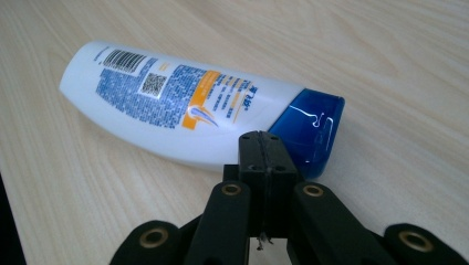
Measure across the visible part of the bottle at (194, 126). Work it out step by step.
True span ≈ 5.6 cm
Endpoints: (186, 164), (208, 65)
Span in pixels = √((208 - 186)² + (164 - 65)²) = 101 px
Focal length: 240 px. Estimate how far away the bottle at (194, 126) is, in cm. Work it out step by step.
Distance = focal length × true span / span in pixels = 240 × 5.6 / 101 = 13.3 cm
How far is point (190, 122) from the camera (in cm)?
12.4
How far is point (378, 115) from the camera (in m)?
0.140
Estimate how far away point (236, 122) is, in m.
0.113
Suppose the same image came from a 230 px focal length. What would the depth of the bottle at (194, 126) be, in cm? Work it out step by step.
Distance = focal length × true span / span in pixels = 230 × 5.6 / 101 = 12.8 cm
